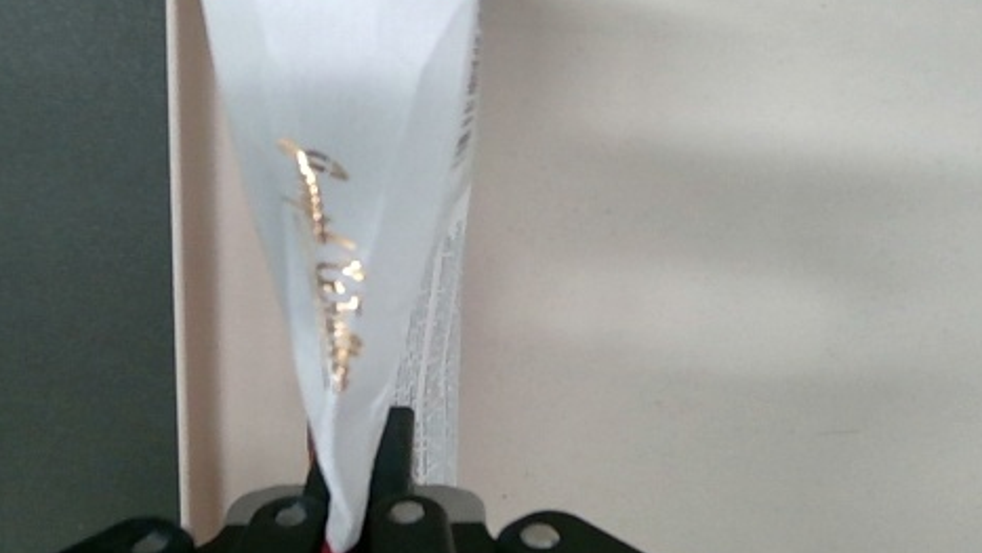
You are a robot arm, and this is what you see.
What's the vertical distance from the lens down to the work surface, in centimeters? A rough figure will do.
23 centimetres.
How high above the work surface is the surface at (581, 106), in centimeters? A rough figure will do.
0 centimetres.
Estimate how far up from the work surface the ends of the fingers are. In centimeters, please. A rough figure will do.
7 centimetres.
